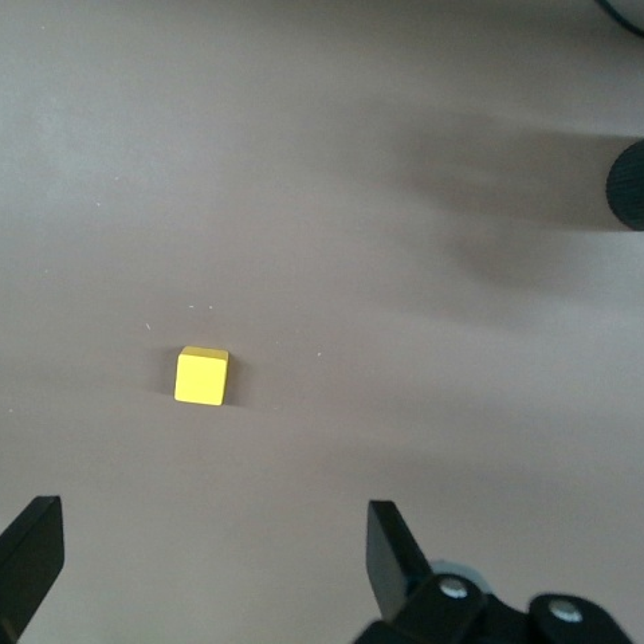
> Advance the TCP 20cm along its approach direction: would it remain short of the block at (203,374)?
Yes.
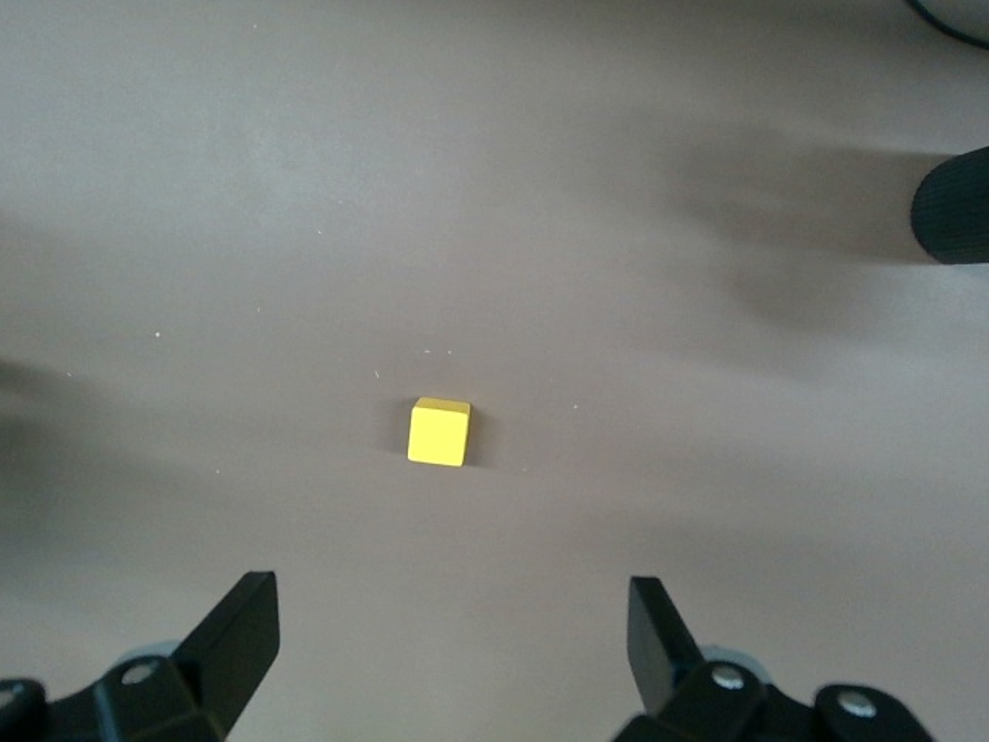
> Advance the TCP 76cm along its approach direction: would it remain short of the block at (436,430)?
No.
